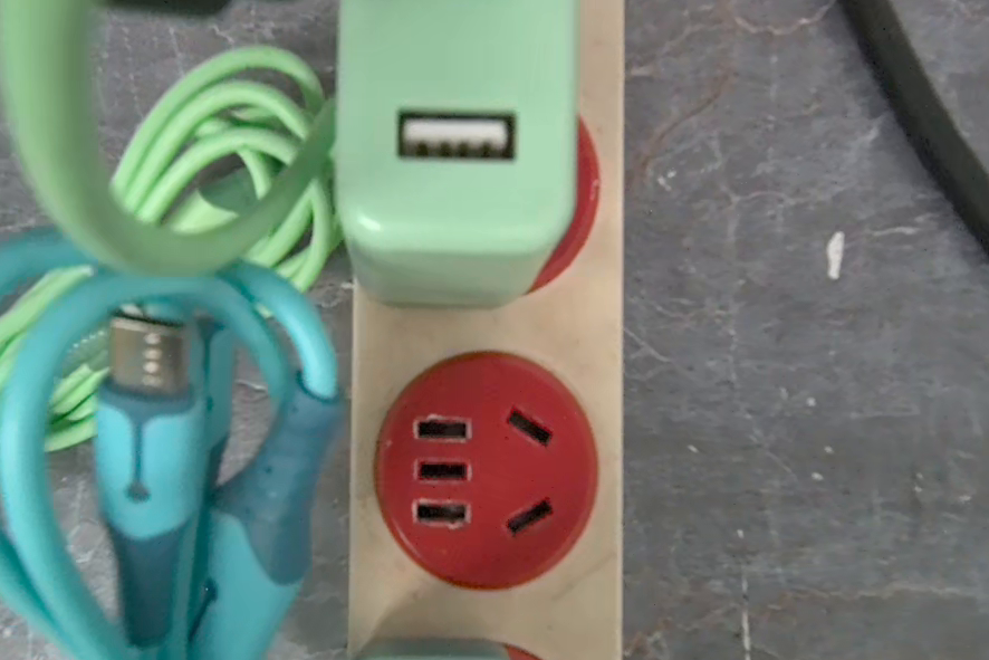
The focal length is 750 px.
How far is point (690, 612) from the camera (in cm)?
15.1
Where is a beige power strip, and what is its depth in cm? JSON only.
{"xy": [562, 325], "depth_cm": 11.5}
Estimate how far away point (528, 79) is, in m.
0.08
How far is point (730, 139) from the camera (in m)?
0.15
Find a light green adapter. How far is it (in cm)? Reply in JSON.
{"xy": [458, 50], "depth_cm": 7.9}
